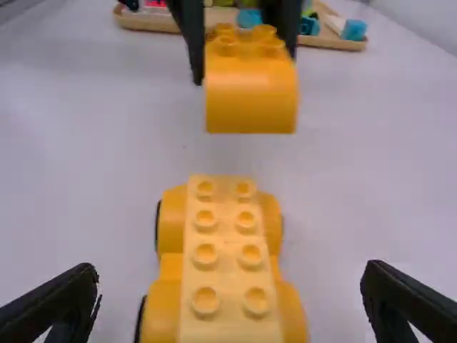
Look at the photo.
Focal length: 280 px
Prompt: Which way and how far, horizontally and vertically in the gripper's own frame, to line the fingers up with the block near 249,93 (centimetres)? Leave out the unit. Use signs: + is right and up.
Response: (0.6, 5.7)

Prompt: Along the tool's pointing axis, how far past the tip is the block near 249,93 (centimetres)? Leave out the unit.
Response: 2.5

